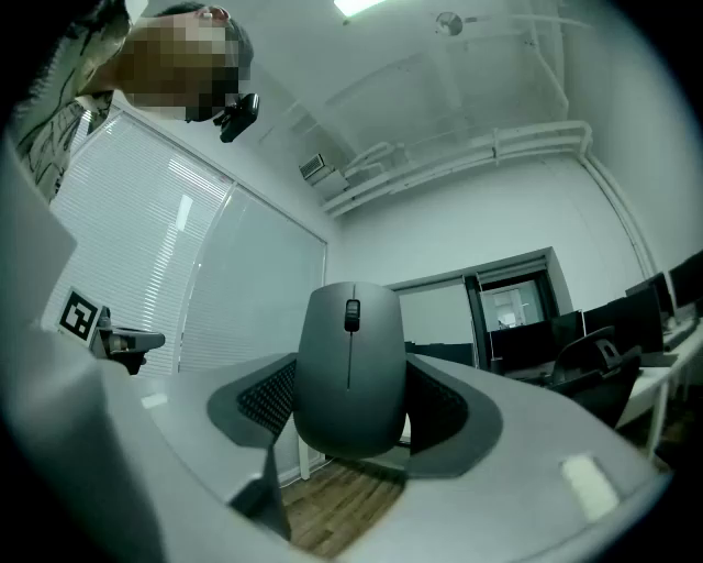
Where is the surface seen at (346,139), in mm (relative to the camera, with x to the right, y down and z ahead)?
(-72, -1783, 1794)

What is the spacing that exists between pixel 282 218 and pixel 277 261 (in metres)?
0.441

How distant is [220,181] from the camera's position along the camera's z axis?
968 millimetres

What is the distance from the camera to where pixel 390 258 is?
1715 mm

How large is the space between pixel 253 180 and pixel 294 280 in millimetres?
984

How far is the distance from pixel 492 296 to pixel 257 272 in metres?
2.107

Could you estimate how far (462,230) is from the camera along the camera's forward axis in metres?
1.364

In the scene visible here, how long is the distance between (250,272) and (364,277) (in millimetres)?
1127

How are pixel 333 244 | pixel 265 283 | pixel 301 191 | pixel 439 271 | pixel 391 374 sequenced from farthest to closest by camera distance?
pixel 333 244 > pixel 301 191 > pixel 439 271 > pixel 265 283 > pixel 391 374

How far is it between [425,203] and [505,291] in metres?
1.247

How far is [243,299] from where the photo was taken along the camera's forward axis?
1045mm

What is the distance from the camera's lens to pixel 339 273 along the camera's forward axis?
203.6cm

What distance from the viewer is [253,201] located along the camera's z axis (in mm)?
1219

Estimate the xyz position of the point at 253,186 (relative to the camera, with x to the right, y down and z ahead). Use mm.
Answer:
(-860, -786, 1219)

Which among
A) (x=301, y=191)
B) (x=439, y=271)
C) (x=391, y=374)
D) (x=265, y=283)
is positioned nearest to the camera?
(x=391, y=374)

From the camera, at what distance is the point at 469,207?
138.4 centimetres

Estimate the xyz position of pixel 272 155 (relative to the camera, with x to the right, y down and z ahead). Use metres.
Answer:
(-0.837, -1.282, 1.433)

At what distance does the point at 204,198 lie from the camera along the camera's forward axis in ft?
2.861

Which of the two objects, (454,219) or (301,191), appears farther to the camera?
(301,191)

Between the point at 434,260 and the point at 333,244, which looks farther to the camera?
the point at 333,244

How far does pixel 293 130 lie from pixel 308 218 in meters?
1.296

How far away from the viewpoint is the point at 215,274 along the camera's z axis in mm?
909

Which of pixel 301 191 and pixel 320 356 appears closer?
pixel 320 356
